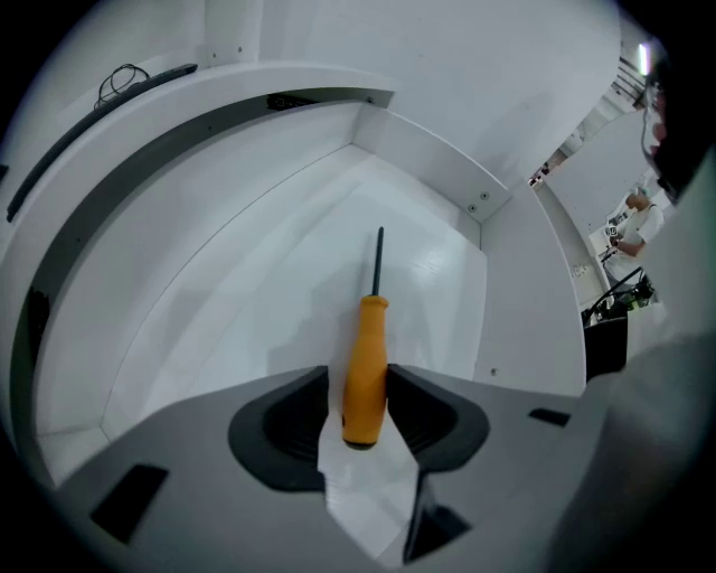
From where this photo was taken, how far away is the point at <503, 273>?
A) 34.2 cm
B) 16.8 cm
B)
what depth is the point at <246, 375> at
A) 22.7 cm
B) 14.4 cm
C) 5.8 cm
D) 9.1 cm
D)
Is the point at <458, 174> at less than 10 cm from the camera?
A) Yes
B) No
B)
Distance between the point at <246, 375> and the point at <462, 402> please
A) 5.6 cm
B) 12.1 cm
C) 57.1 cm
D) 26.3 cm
B)
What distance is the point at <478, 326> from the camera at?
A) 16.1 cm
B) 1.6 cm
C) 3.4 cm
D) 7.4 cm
A)
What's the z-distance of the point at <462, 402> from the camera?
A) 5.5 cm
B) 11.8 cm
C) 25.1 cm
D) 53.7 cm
A)
